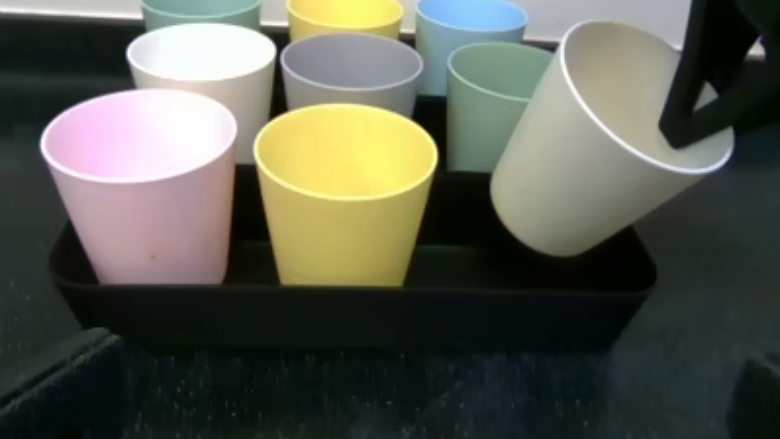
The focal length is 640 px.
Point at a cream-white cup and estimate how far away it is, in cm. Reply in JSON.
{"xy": [596, 144], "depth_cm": 22.6}
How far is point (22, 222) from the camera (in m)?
0.339
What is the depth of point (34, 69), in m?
0.470
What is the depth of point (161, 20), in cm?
36.1
